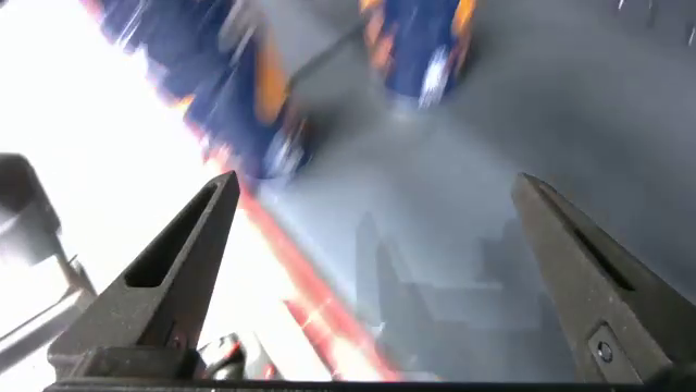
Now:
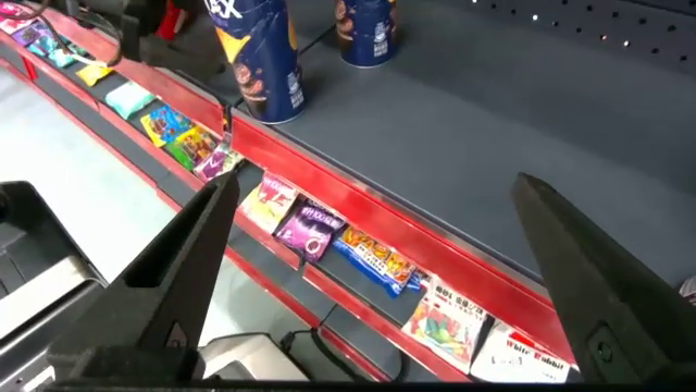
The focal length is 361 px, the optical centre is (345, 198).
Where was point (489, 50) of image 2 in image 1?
[618, 96]
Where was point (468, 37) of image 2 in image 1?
[585, 63]
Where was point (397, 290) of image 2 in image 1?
hidden
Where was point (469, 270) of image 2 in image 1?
out of view
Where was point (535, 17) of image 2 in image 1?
out of view
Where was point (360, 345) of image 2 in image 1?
hidden
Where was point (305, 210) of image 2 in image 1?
hidden
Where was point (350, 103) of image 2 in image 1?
[373, 166]
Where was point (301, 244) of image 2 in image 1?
hidden
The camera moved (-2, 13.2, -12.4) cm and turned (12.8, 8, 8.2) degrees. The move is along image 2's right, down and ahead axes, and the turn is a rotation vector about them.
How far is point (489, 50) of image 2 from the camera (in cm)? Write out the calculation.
Same point in image 1: (618, 96)
Lens distortion: small
Corrected for the turn = (618, 96) rotated by (-12.8, -8, -8.2) degrees = (527, 154)
Shift in y = 154 − 50 = 104 px
Pixels from centre = 154 − 198 = -44 px
Depth = (focal length × move down − pixels from centre × move ahead) / shift = (361 × 13.2 − (-44) × (-12.4)) / 104 = (4765.2 − 545.6) / 104 = 4219.6 / 104 = 40.6 cm
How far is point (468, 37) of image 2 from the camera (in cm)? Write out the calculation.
Same point in image 1: (585, 63)
Lens distortion: small
Corrected for the turn = (585, 63) rotated by (-12.8, -8, -8.2) degrees = (493, 130)
Shift in y = 130 − 37 = 93 px
Pixels from centre = 130 − 198 = -68 px
Depth = (focal length × move down − pixels from centre × move ahead) / shift = (361 × 13.2 − (-68) × (-12.4)) / 93 = (4765.2 − 843.2) / 93 = 3922 / 93 = 42.2 cm
